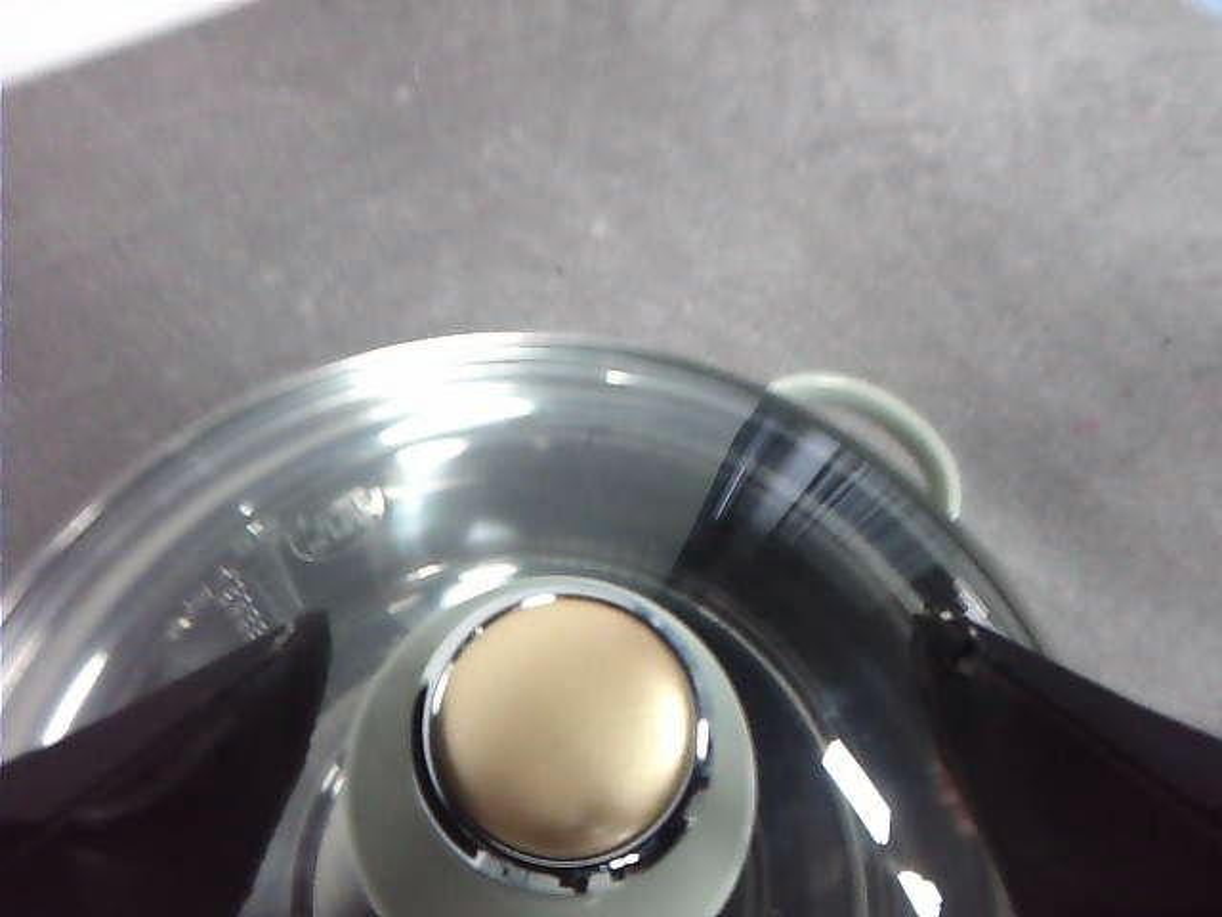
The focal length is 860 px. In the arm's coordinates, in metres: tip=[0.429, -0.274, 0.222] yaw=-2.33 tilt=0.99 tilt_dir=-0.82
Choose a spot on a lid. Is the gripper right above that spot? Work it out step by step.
Lid: at (732, 702)
Going straight down, the gripper lands at: (620, 654)
Gap right in the picture ≈ 0.023 m
Gap up in the picture ≈ 0.002 m
Picture right, in the arm's axes = (cos(yaw), sin(yaw)) = (cos(-2.33), sin(-2.33)) = (-0.688, -0.725)
Picture up, in the arm's axes = (-sin(yaw), cos(yaw)) = (0.725, -0.688)
Move = gap right · picture right + gap up · picture up = 0.023 · (-0.688, -0.725) + 0.002 · (0.725, -0.688) = (-0.014, -0.018) m
Target = tip + move = (0.429, -0.274) + (-0.014, -0.018) = (0.415, -0.292) m
Length of the move = √((-0.014)² + (-0.018)²) = 0.023 m
Lined up (within 0.02 m)? 0.023 ≥ 0.02, so no
